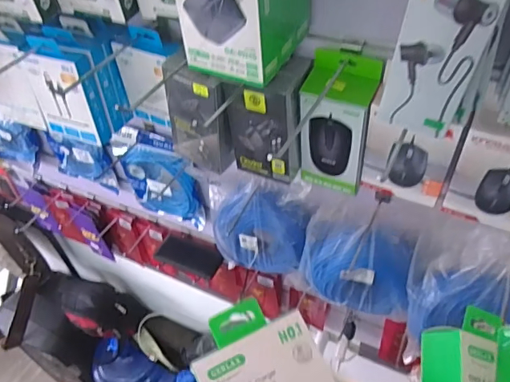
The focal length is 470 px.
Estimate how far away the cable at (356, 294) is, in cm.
72.4
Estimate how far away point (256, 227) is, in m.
0.750
